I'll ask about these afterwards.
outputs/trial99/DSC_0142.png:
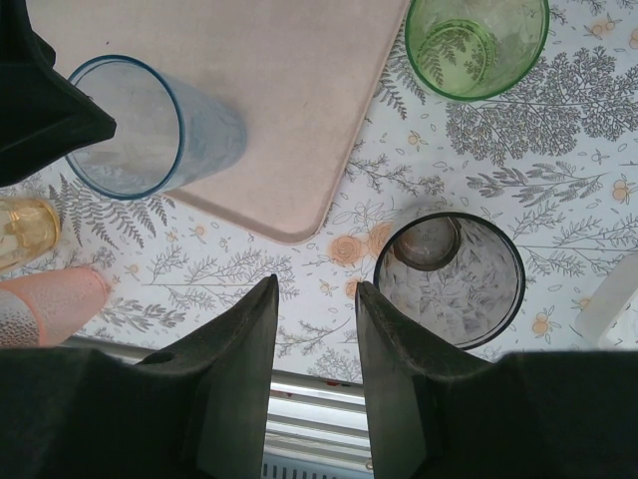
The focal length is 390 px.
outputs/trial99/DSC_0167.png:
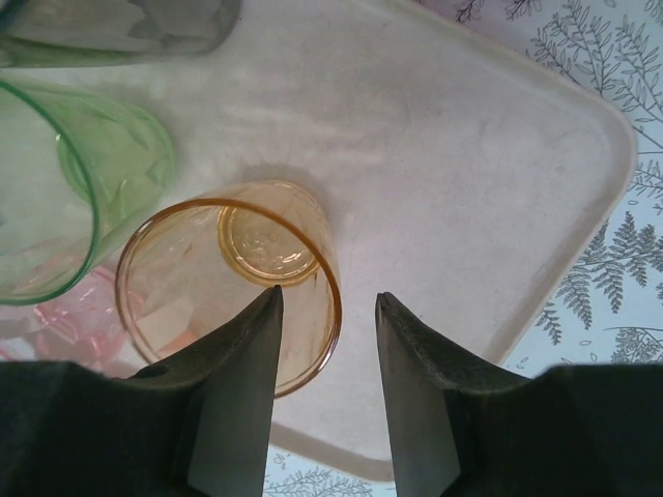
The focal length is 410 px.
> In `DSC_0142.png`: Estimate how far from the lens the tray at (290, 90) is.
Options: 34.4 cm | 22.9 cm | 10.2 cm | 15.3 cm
34.4 cm
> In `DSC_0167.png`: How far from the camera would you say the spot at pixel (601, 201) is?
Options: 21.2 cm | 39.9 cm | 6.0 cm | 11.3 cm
21.2 cm
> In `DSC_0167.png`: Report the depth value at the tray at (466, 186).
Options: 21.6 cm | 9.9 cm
21.6 cm
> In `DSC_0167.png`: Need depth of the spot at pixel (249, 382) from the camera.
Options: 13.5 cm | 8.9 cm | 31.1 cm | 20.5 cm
8.9 cm
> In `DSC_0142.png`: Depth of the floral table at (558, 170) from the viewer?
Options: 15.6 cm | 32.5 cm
32.5 cm
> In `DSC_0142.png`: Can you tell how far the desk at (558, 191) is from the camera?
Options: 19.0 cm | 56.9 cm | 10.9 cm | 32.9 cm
32.9 cm
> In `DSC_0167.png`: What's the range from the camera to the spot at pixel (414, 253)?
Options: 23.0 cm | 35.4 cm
23.0 cm
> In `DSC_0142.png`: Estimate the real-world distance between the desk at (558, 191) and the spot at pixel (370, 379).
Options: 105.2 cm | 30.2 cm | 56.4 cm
30.2 cm
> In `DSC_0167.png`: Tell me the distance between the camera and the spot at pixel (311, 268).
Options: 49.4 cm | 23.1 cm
23.1 cm
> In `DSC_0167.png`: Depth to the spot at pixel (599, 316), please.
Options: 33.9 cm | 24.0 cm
24.0 cm
